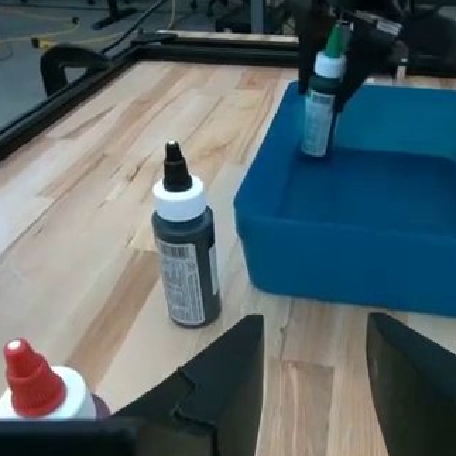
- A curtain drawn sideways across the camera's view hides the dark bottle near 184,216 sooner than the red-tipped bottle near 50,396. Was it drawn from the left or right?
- right
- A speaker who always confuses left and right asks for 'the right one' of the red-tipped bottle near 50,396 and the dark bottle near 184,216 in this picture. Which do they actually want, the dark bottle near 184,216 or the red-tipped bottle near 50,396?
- the red-tipped bottle
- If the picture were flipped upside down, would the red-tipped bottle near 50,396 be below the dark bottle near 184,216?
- no
